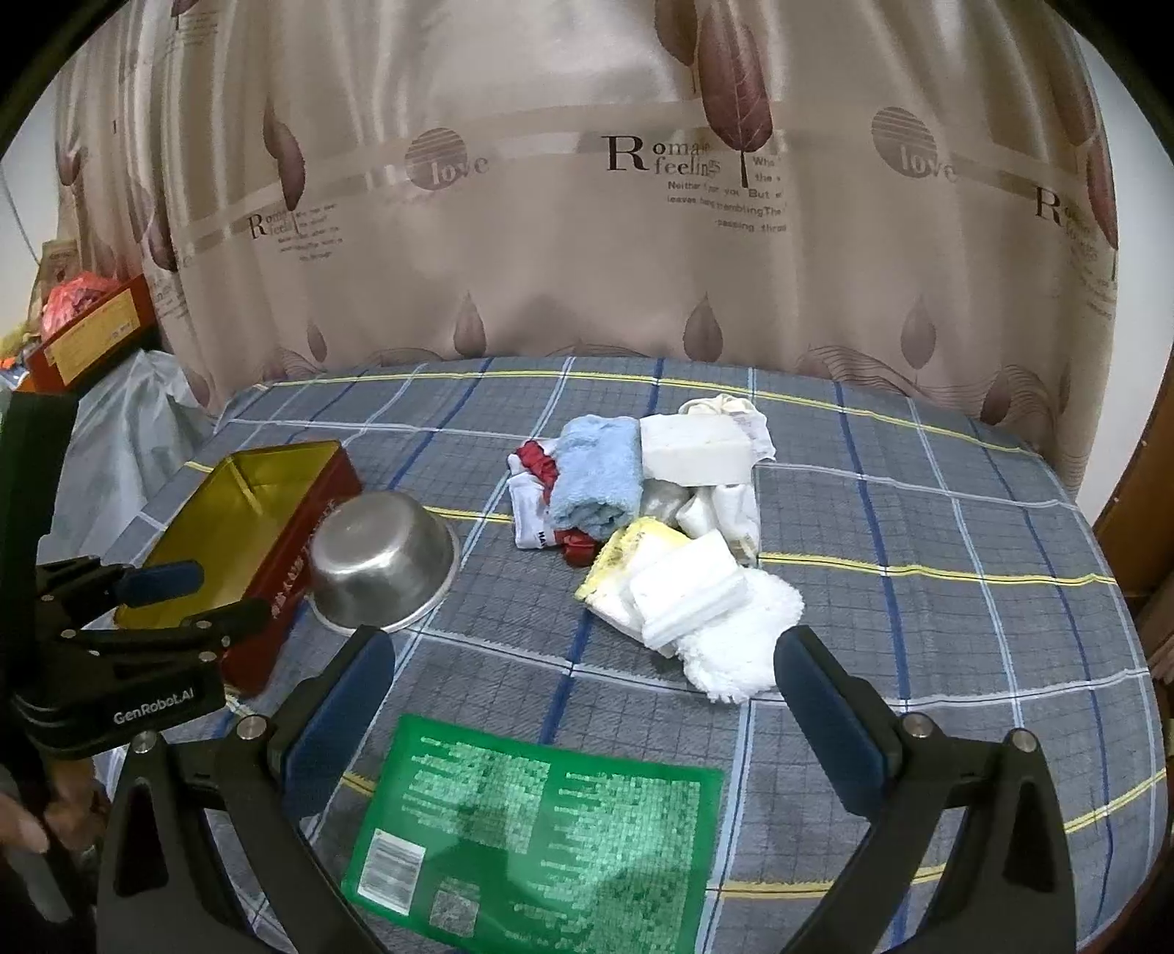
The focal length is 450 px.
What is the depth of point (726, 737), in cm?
20.7
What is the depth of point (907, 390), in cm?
44.0
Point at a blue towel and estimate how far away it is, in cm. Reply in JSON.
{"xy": [596, 455], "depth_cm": 30.5}
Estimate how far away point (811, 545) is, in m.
0.301
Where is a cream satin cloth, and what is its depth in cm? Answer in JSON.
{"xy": [328, 183], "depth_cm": 38.3}
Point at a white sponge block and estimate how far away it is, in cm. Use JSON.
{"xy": [682, 448], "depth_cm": 27.1}
